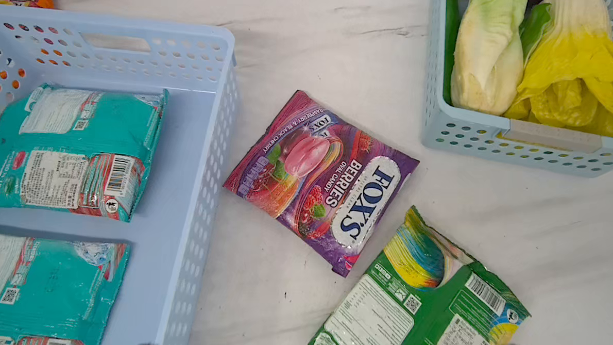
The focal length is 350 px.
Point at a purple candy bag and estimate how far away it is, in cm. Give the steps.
Position in the image: (323, 176)
Endpoints: (258, 140), (379, 217)
Span in pixels = sqrt((379 - 258)^2 + (217 - 140)^2) = 143 px
True span ≈ 14.5 cm
Depth = focal length * true span / span in pixels = 350 * 14.5 / 143 = 35.5 cm
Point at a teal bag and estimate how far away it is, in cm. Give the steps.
Position in the image: (72, 142)
Endpoints: (57, 209), (67, 88)
Span in pixels = sqrt((67 - 57)^2 + (209 - 88)^2) = 121 px
True span ≈ 12.4 cm
Depth = focal length * true span / span in pixels = 350 * 12.4 / 121 = 35.9 cm
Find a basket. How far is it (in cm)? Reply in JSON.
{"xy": [463, 131], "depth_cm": 33.9}
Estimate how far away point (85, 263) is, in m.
0.31
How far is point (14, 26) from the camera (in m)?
0.34
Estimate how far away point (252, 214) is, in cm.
35.1
